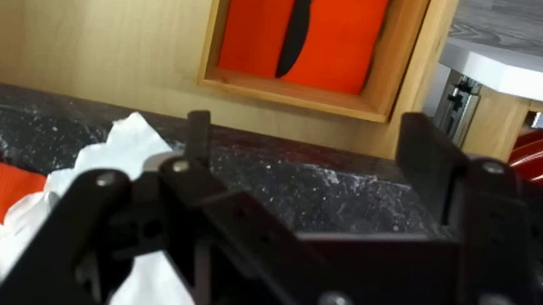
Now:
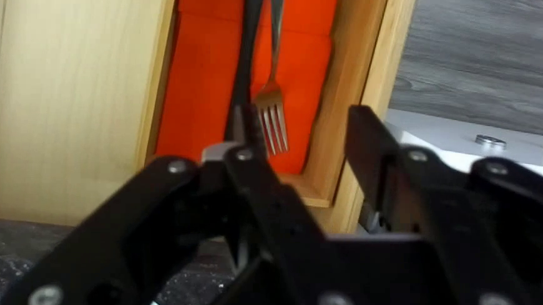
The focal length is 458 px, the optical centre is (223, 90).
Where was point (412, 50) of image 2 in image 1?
[503, 0]
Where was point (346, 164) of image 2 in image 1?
[404, 81]
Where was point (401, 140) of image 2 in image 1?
[466, 60]
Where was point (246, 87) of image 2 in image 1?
[307, 2]
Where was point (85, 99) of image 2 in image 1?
[155, 11]
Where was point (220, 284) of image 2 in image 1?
[267, 166]
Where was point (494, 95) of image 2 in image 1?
out of view
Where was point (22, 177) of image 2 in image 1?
[99, 81]
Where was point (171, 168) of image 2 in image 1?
on the gripper
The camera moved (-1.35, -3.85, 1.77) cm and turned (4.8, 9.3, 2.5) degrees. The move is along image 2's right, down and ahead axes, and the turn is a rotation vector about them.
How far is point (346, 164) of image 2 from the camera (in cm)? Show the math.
Same point in image 1: (404, 81)
Lens distortion: small
With the camera's turn undone = (404, 81) rotated by (-4.8, -9.3, -2.5) degrees = (323, 113)
Disparity in y = 113 - 164 = -51 px
Pixels from centre = 113 - 90 = 23 px
Depth = (focal length * move down - pixels from centre * move ahead) / disparity = (458 * (-3.85) - 23 * 1.77) / (-51) = (-1763.3 - 40.71) / (-51) = -1804.01 / (-51) = 35.4 cm
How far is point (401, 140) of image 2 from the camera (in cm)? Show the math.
Same point in image 1: (466, 60)
Lens distortion: small
With the camera's turn undone = (466, 60) rotated by (-4.8, -9.3, -2.5) degrees = (376, 91)
Disparity in y = 91 - 140 = -49 px
Pixels from centre = 91 - 90 = 1 px
Depth = (focal length * move down - pixels from centre * move ahead) / disparity = (458 * (-3.85) - 1 * 1.77) / (-49) = (-1763.3 - 1.77) / (-49) = -1765.07 / (-49) = 36.0 cm
